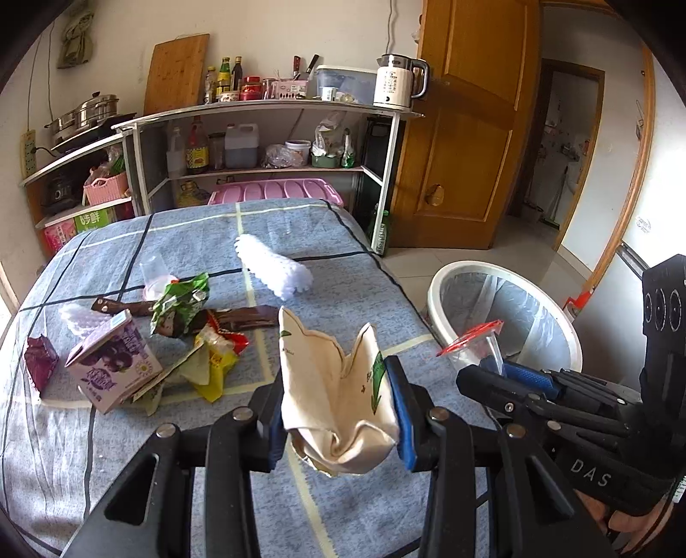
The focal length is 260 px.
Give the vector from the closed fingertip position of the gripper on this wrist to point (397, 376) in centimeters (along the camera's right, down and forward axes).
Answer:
(2.4, -0.2, -2.8)

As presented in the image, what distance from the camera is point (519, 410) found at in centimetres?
9.6

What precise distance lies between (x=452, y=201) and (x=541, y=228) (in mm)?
2047

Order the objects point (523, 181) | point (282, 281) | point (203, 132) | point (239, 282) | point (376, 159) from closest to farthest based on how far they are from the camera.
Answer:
point (282, 281), point (239, 282), point (203, 132), point (376, 159), point (523, 181)

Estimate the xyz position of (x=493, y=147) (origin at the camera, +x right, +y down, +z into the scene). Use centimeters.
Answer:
(83.9, -80.7, 109.2)

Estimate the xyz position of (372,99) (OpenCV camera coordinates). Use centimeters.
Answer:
(15.1, -87.7, 94.3)

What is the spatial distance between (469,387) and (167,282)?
1.033 feet

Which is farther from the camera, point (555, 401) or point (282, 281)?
point (282, 281)

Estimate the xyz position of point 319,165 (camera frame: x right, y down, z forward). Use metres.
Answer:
(-0.097, -0.629, 1.166)

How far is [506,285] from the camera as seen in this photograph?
37.3 cm

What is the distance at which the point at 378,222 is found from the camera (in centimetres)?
115.5

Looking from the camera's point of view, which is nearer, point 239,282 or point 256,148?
point 239,282

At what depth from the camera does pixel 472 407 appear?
18.7 cm

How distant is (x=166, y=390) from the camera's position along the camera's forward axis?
170 millimetres

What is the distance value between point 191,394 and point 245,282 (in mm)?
142

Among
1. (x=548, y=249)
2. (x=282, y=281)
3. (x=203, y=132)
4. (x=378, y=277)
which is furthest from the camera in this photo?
(x=548, y=249)

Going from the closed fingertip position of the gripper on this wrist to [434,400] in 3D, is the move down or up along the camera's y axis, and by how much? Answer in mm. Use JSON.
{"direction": "down", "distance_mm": 51}

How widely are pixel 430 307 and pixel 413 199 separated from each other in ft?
3.67

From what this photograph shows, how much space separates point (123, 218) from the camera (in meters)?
0.88

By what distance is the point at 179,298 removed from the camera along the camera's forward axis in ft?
0.66

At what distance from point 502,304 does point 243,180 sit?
1216 millimetres

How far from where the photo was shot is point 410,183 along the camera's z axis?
46.85 inches

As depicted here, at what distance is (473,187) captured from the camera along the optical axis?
1252 mm

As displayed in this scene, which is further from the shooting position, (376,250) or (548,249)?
(548,249)

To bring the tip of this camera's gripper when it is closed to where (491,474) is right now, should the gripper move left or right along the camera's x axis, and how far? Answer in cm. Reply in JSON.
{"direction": "right", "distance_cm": 5.0}

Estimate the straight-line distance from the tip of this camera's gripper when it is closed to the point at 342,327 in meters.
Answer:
0.12

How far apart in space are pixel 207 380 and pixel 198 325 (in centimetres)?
7.4
